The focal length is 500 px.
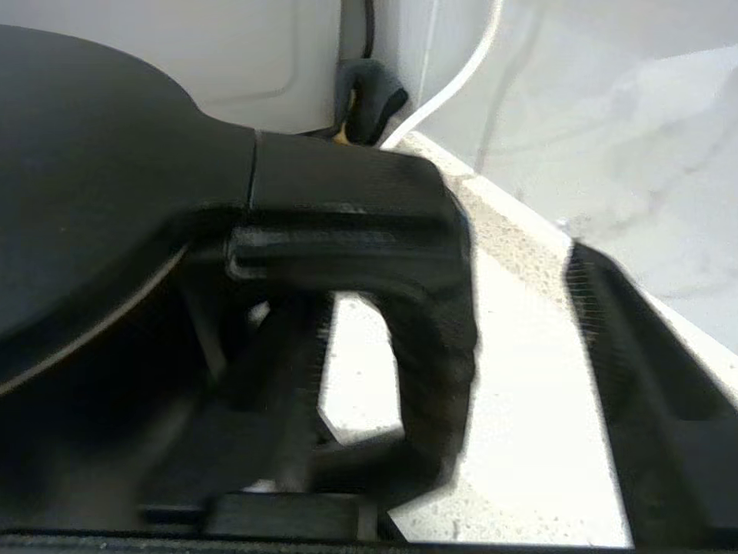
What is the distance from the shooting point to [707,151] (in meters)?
0.254

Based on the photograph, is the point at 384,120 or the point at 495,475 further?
the point at 384,120

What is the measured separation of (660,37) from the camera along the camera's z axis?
0.833 feet

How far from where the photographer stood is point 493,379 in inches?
11.56

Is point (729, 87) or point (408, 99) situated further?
point (408, 99)

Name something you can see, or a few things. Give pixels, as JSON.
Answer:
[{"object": "rigid loop handle", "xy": [430, 330]}]

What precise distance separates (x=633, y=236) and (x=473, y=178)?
131mm

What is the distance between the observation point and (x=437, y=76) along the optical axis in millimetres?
398

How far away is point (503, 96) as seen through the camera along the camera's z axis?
0.353 metres

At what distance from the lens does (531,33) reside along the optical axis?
318 millimetres

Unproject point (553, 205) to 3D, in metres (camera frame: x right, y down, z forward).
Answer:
(0.133, -0.052, 0.346)

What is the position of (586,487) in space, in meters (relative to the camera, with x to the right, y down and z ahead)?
(0.114, 0.110, 0.245)

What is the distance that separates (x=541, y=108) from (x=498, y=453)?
0.753 ft

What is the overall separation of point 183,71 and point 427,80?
7.28 inches

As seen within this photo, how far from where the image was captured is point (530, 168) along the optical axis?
0.352 metres

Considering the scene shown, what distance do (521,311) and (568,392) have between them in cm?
6.8

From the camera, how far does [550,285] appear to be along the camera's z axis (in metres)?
0.343
